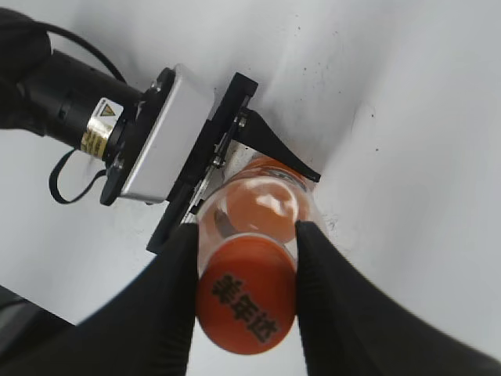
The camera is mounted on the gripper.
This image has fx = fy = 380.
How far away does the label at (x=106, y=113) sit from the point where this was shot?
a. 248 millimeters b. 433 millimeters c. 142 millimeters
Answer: a. 248 millimeters
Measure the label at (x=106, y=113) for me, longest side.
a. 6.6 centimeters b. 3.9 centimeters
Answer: b. 3.9 centimeters
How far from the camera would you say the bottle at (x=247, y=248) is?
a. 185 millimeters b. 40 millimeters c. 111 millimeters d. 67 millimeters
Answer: c. 111 millimeters
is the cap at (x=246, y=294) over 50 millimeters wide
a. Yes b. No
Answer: b. No
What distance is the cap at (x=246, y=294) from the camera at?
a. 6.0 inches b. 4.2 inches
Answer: b. 4.2 inches
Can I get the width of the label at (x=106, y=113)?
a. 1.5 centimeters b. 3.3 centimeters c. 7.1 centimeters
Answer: a. 1.5 centimeters
